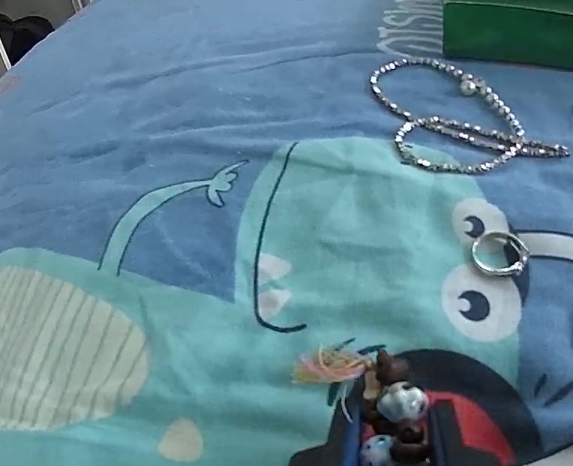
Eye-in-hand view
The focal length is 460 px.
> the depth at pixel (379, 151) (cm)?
19.5 cm
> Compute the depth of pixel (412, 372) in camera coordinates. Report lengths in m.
0.129 m
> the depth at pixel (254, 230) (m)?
0.182 m
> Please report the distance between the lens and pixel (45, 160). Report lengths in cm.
28.0 cm
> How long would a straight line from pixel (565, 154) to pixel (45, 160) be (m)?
0.305 m
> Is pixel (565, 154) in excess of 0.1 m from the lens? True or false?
true
